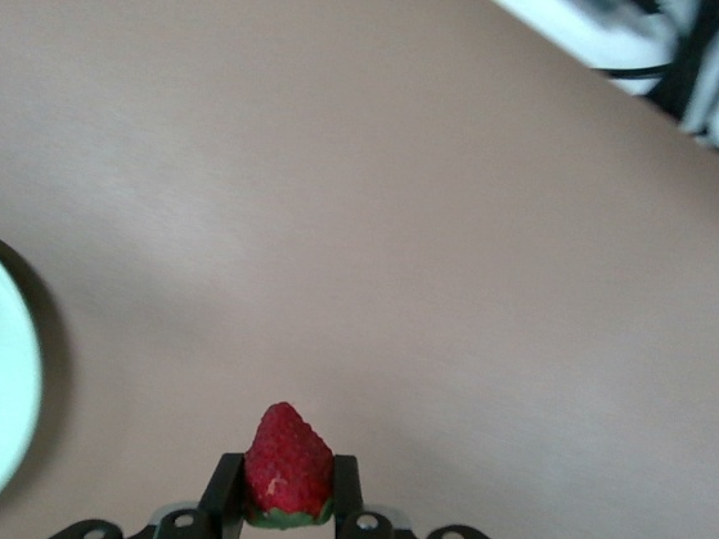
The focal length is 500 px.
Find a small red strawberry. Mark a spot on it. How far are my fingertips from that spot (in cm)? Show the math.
Where the fingertips would meet: pixel (287, 502), depth ~ 16.4 cm
Small red strawberry: pixel (287, 462), depth ~ 14.2 cm
Forward = object depth - fingertip depth = 14.2 - 16.4 = -2.2 cm
Right of the fingertips ~ 0.1 cm
Down from the fingertips ~ -2.0 cm
Total distance = sqrt(forward**2 + right**2 + down**2) = sqrt((-2.2)**2 + 0.1**2 + (-2.0)**2) = 3.0 cm
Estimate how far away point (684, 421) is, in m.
0.306
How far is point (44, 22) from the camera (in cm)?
29.8
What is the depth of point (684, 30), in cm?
28.6
